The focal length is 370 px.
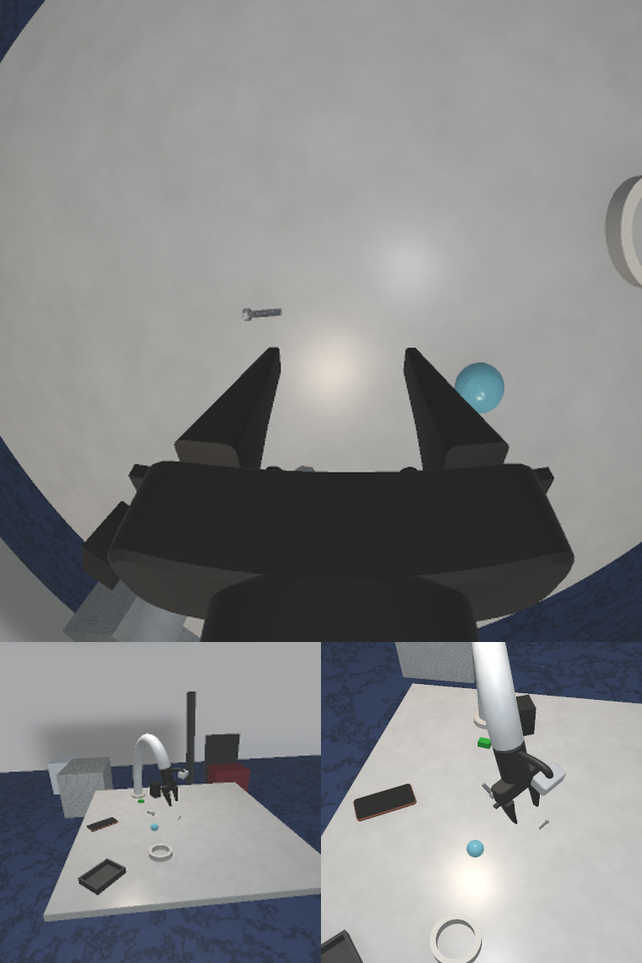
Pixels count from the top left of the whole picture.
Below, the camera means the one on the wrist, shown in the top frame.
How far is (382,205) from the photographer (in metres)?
0.259

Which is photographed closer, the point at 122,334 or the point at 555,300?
the point at 555,300

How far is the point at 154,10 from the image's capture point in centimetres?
24.1

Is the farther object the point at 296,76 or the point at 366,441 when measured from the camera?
the point at 366,441

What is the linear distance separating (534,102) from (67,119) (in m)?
0.441

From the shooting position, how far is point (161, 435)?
350 millimetres

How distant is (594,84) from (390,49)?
0.176 m

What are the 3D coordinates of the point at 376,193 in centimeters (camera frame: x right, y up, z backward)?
(4.0, 9.4, -25.8)

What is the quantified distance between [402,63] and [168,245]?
242 mm

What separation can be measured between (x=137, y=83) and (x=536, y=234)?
37.3 centimetres

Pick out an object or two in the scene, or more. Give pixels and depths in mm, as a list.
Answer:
- bolt (260, 313): 289 mm
- ball (480, 387): 243 mm
- box (99, 547): 318 mm

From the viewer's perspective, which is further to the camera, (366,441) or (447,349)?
(366,441)

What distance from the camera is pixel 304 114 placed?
9.89 inches

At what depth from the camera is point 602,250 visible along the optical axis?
0.235m

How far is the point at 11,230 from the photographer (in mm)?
327

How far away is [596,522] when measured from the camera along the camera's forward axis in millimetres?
295

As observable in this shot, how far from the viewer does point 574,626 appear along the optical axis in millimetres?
1383

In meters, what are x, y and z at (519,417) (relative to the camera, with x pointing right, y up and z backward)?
(0.173, -0.086, -0.281)
